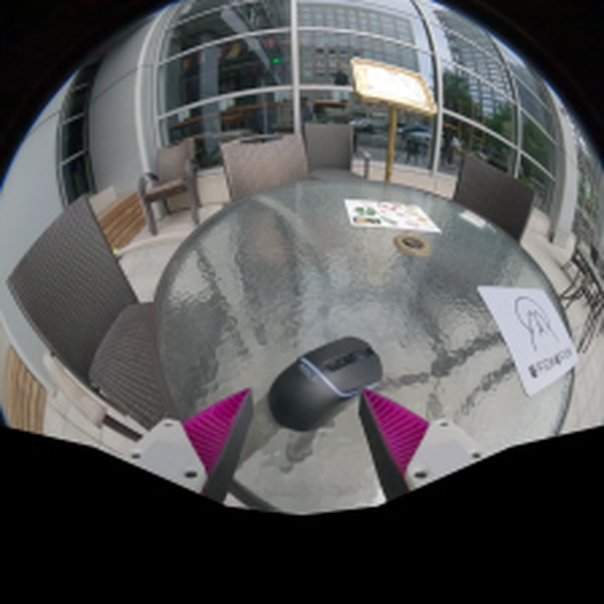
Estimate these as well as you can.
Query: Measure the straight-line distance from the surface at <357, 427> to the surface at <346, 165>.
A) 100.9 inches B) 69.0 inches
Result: A
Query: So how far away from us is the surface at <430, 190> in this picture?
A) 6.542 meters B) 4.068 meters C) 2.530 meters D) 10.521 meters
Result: C
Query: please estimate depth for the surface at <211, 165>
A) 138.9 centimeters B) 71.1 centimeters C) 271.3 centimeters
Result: C
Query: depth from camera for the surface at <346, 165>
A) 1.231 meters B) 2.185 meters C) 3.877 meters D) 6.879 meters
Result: B
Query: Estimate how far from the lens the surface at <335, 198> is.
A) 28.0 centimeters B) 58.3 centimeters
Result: B
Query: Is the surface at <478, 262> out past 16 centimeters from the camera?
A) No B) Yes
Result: B
